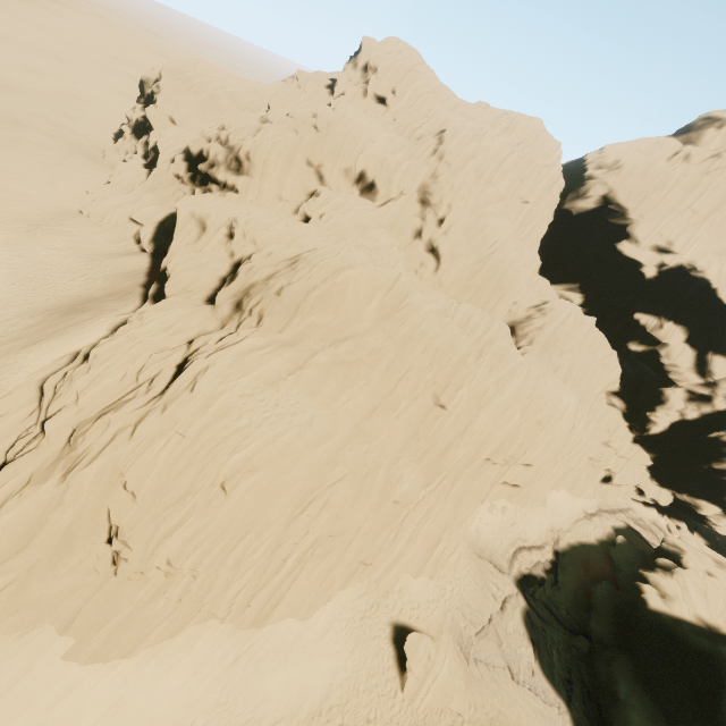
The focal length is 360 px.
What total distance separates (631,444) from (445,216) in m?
32.2

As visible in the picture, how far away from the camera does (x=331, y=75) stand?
178 ft

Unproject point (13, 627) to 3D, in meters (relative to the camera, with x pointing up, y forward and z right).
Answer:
(-10.81, 14.82, -14.29)

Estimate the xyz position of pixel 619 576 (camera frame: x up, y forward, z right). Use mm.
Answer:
(-18408, 31250, 22119)

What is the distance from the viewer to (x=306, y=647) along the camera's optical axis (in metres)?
20.0

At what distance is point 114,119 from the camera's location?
70.4 meters

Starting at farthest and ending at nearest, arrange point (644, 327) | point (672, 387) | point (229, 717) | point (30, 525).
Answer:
1. point (644, 327)
2. point (672, 387)
3. point (229, 717)
4. point (30, 525)

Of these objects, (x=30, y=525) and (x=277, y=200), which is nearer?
(x=30, y=525)

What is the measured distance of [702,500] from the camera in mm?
39625

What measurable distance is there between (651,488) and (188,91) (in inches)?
3041

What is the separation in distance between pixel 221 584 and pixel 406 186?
35508mm

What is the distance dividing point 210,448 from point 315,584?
38.3ft

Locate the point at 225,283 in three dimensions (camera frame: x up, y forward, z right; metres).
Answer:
(5.63, 25.55, -9.70)

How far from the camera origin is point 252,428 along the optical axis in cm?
1623

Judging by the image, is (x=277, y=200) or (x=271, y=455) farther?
(x=277, y=200)

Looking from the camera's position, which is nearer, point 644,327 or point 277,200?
point 277,200

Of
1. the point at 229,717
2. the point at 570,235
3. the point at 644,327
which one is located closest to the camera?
the point at 229,717

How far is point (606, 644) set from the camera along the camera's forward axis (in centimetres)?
2662

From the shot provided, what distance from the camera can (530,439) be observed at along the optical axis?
31156mm

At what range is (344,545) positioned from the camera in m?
21.9

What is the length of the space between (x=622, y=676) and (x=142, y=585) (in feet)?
99.9

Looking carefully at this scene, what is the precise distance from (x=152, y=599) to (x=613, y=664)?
29.7 m

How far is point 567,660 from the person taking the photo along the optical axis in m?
25.5
